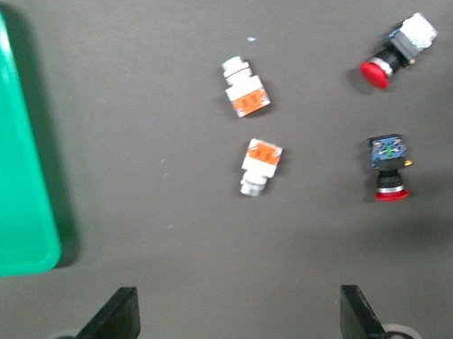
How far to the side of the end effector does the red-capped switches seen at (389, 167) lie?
6.1 in right
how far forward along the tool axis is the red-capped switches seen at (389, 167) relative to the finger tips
About 9.3 in
